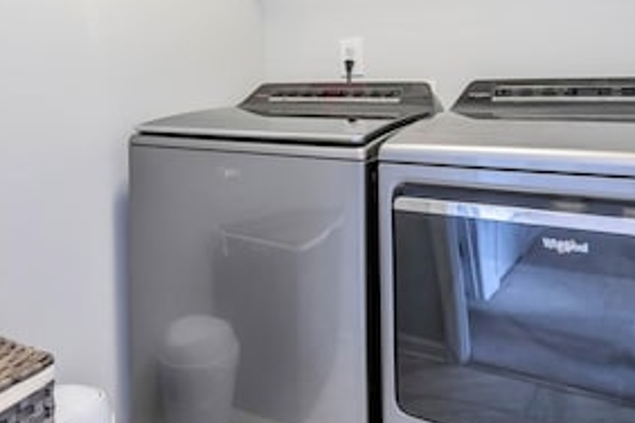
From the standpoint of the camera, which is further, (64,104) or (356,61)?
(356,61)

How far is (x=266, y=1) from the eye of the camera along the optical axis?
7.30ft

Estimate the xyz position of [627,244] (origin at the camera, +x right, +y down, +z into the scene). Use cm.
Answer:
(53, 5, 113)

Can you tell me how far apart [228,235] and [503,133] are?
666mm

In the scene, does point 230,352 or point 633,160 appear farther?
point 230,352

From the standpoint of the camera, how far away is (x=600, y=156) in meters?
1.11

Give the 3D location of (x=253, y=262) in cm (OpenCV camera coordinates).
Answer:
(-16, 11, 143)

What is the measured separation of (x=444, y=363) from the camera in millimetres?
1300

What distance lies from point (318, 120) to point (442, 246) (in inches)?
20.4

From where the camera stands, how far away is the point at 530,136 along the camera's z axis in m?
1.27

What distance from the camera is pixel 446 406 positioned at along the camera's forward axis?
1.31 m

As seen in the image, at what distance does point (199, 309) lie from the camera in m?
1.53

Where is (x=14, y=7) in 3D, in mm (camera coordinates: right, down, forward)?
(-726, -487, 1291)

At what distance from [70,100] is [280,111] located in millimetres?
647

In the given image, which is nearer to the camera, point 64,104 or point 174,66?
point 64,104

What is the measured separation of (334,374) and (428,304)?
0.87 ft

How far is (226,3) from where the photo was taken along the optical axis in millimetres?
2011

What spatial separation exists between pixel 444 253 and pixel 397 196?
146mm

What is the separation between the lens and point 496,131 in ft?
4.38

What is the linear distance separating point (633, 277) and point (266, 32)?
5.15ft

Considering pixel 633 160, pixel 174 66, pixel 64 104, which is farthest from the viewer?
pixel 174 66

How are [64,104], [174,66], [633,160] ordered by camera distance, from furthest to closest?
[174,66] > [64,104] > [633,160]

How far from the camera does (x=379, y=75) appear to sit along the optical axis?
81.3 inches
